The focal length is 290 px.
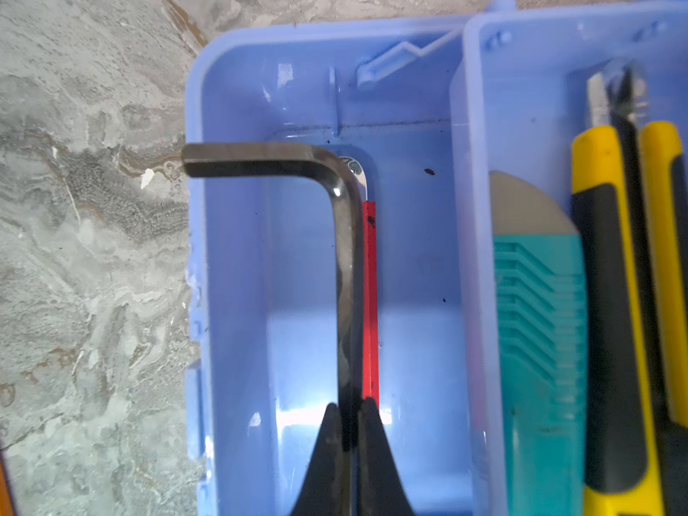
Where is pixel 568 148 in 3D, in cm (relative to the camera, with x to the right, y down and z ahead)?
(8.1, -3.7, 10.4)

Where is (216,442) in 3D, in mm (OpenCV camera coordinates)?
(-48, 65, 108)

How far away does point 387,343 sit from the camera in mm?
176

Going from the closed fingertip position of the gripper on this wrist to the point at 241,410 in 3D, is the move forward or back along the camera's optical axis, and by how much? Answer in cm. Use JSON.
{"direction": "forward", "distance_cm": 3.8}

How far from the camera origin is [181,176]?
7.15 inches

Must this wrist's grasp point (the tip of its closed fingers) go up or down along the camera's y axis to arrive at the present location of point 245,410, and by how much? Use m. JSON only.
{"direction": "down", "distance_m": 0.019}

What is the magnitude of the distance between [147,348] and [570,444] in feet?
0.706

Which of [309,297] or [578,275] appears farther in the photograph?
[309,297]

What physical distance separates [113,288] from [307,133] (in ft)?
0.503

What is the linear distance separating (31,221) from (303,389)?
0.662 feet

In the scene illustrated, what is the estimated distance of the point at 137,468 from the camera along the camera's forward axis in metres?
0.182

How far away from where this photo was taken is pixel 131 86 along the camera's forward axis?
182 mm

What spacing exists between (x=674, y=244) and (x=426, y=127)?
12.4cm

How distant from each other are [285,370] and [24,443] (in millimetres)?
174

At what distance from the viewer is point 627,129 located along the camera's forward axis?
0.094 meters

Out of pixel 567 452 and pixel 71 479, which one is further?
pixel 71 479

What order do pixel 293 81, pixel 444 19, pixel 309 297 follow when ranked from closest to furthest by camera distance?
1. pixel 444 19
2. pixel 293 81
3. pixel 309 297

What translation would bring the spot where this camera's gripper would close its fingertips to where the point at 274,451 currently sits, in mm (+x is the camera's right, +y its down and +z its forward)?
(-40, 62, 82)

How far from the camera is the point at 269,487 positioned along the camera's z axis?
16.8 cm

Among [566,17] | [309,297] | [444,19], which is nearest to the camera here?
[566,17]

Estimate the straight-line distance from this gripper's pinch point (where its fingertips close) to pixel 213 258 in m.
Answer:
0.072

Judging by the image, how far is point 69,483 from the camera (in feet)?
0.599

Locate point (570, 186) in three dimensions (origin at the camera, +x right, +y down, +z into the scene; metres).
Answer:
(0.081, -0.024, 0.103)

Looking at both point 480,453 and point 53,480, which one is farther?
point 53,480

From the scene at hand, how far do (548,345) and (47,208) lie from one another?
0.276 m

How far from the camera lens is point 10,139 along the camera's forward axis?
0.602 feet

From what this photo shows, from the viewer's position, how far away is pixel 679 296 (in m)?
0.088
